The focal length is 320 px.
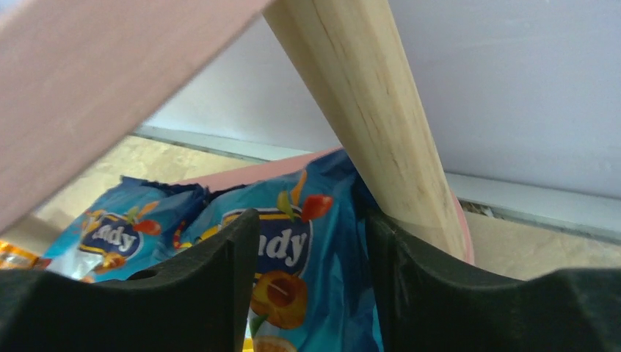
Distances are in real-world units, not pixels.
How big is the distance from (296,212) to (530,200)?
0.15 m

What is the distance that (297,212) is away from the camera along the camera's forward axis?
140 millimetres

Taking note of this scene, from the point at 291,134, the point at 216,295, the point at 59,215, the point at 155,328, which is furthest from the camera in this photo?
the point at 59,215

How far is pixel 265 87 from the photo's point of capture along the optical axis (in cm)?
30.6

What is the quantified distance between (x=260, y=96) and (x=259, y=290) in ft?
0.77

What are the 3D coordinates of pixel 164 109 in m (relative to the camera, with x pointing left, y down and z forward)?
(0.234, -0.105, 0.513)

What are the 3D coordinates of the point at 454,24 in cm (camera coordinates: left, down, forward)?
(-7.3, -7.7, 16.1)

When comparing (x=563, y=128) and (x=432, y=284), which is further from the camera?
(x=563, y=128)

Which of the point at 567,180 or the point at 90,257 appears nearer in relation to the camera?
the point at 567,180

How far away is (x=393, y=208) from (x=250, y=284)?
0.207 ft

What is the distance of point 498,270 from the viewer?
6.72 inches

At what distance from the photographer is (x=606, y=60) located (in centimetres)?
13.4

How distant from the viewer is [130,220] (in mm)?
247

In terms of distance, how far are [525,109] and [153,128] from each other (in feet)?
1.96

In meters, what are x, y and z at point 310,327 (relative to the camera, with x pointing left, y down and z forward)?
(0.000, 0.055, 0.114)

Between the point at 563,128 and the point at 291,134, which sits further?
the point at 291,134

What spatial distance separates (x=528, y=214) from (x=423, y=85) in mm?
100

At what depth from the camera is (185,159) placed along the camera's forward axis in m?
0.44

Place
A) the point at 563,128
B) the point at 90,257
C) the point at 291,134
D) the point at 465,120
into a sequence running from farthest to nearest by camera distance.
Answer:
the point at 291,134 → the point at 90,257 → the point at 465,120 → the point at 563,128

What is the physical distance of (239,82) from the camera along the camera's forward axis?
0.33 meters

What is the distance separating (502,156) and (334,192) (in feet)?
0.44

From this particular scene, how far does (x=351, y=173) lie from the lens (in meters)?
0.14

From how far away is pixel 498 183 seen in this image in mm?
206
